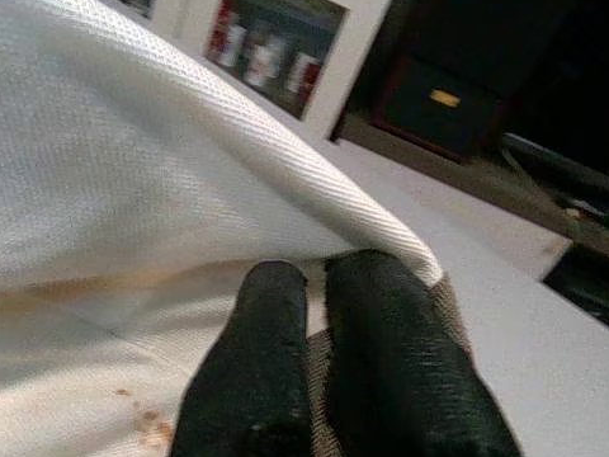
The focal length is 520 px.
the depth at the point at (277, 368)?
6.3 centimetres
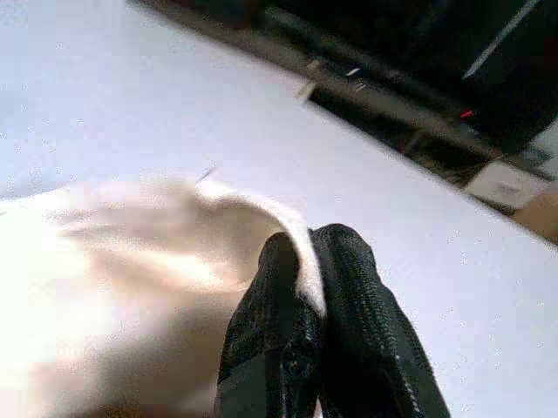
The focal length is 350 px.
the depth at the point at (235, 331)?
6.5 centimetres
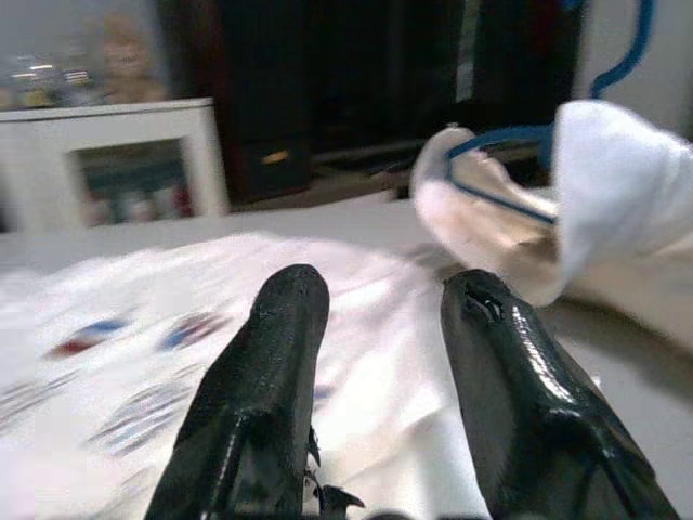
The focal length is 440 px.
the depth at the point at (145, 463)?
21.8 centimetres
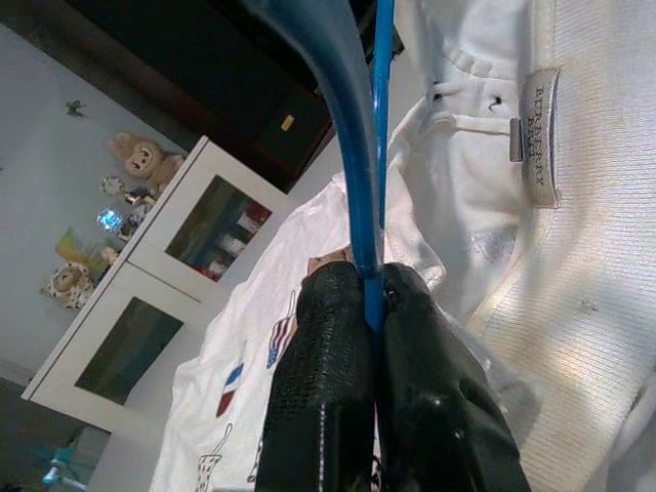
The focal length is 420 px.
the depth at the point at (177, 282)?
108.8 centimetres
